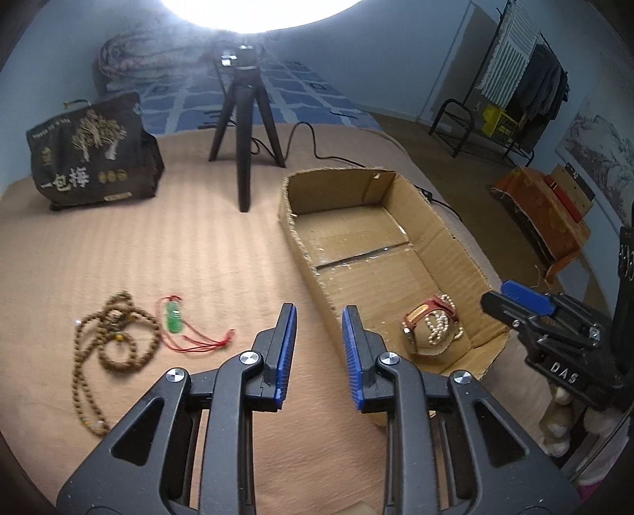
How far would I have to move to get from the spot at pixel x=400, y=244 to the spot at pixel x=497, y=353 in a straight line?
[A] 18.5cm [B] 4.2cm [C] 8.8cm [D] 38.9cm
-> [A] 18.5cm
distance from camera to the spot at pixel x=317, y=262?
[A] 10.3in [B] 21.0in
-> [A] 10.3in
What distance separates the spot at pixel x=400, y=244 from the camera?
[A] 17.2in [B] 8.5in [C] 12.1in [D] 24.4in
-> [C] 12.1in
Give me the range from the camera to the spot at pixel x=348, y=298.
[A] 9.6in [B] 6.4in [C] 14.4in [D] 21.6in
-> [A] 9.6in
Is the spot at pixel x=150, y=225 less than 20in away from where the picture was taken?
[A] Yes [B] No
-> [A] Yes
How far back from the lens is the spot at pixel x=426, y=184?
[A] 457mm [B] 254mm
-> [A] 457mm
